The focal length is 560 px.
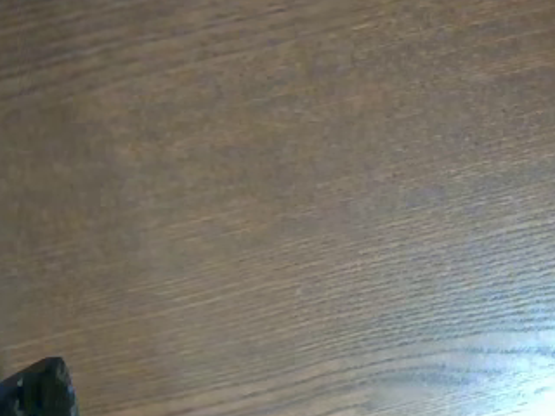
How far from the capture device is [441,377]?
0.849 ft

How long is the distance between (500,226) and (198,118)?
0.14 m

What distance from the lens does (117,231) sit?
0.869 feet

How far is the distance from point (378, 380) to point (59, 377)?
19.2 centimetres

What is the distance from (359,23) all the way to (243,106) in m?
0.06

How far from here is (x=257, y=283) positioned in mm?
262

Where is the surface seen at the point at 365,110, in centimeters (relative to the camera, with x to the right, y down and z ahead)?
(4.0, -4.4, 24.8)

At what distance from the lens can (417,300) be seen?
25.6 centimetres

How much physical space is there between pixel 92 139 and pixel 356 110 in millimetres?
118

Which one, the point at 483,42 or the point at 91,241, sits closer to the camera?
the point at 483,42

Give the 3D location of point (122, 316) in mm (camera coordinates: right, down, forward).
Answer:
(-70, 49, 269)

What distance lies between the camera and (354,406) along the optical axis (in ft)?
0.87

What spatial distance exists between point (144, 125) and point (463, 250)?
15.5cm

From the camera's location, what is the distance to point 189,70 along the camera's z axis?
0.25m

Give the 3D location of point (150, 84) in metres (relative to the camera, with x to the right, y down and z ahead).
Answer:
(-0.056, -0.055, 0.255)

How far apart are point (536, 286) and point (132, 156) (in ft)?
0.64

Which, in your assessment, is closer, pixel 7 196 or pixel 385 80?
pixel 385 80

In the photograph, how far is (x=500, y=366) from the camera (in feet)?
0.84

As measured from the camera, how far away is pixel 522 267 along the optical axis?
0.818ft

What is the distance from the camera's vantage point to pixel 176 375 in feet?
0.89
